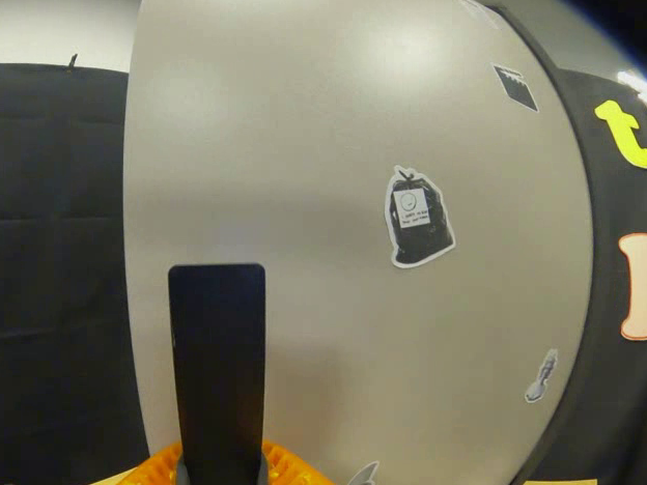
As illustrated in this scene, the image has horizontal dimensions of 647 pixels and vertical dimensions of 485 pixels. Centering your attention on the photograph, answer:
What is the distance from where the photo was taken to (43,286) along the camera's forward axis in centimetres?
43.8

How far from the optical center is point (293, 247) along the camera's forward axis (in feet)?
0.479

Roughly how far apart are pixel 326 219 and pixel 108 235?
613mm

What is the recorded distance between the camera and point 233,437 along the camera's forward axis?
0.324 ft

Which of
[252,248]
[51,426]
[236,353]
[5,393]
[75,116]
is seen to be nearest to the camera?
[236,353]

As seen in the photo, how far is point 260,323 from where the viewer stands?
0.344 ft

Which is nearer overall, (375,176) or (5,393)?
(375,176)

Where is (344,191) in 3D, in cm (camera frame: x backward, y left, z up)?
(-15.4, -1.1, 2.7)

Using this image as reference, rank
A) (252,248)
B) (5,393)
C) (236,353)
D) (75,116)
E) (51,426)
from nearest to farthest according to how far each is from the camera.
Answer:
(236,353) < (252,248) < (5,393) < (51,426) < (75,116)

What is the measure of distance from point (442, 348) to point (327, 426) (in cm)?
7.1

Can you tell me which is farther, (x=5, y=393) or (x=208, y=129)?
(x=5, y=393)

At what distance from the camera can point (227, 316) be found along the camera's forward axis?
0.336 feet

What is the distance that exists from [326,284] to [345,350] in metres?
0.035

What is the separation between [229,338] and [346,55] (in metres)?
0.178

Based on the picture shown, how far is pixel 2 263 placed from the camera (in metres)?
0.366

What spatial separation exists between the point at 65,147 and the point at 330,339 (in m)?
0.650

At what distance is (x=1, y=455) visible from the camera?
0.256 metres

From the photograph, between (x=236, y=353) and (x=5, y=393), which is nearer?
(x=236, y=353)

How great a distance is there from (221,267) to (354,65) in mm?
148

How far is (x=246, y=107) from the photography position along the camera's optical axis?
15.1cm

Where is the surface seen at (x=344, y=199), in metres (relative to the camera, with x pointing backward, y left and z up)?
(-0.154, -0.011, 0.023)

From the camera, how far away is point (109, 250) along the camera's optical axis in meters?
0.579

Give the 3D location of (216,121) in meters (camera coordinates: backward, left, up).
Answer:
(-0.147, 0.047, 0.069)
